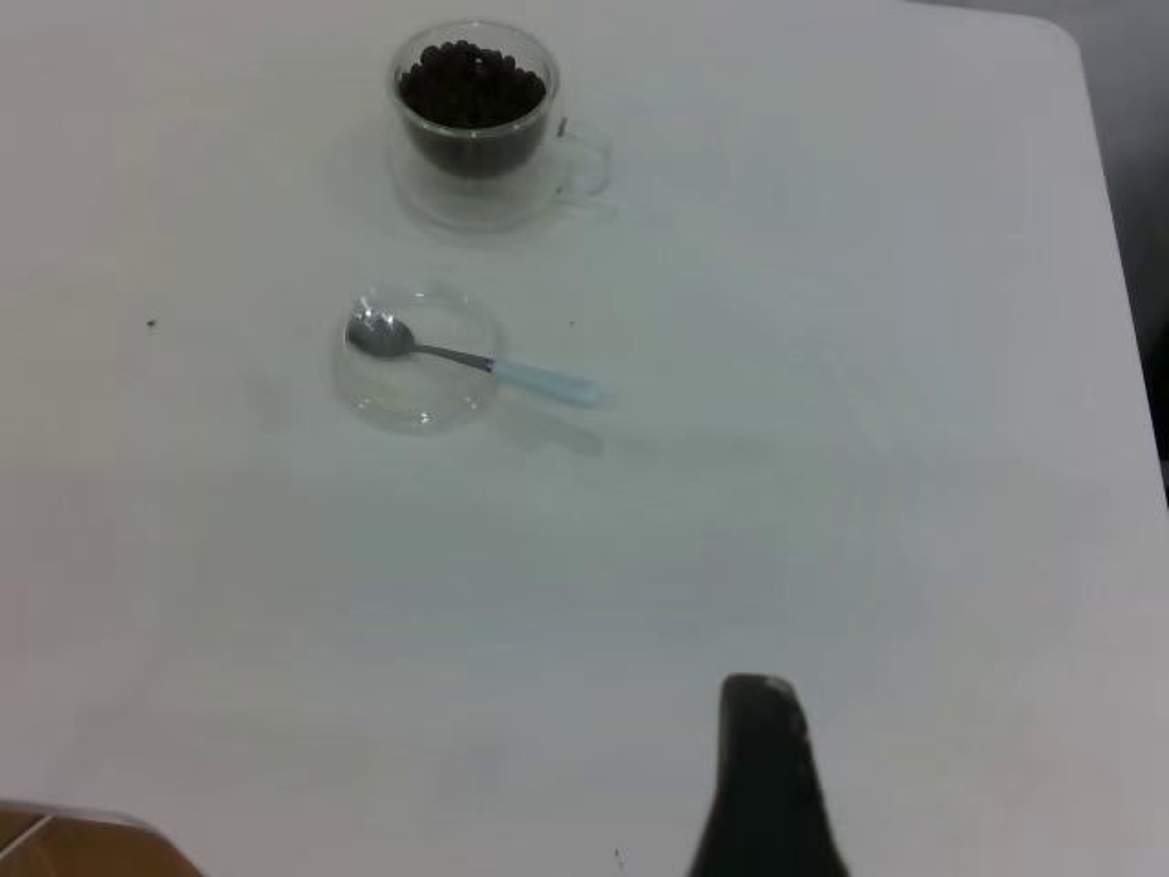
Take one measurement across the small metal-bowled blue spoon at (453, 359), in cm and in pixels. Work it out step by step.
Physical span ≈ 13.3 cm
Edge pixels: (348, 324), (596, 407)
Span in pixels = √((596 − 348)² + (407 − 324)²) = 262 px
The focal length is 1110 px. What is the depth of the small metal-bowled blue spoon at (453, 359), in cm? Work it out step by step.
Depth = focal length × physical span / span in pixels = 1110 × 13.3 / 262 = 56.3 cm
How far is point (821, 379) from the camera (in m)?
0.57
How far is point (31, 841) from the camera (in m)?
0.46
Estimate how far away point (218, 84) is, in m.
0.66
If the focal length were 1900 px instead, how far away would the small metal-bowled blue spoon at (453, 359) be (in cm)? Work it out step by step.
Depth = focal length × physical span / span in pixels = 1900 × 13.3 / 262 = 96.5 cm
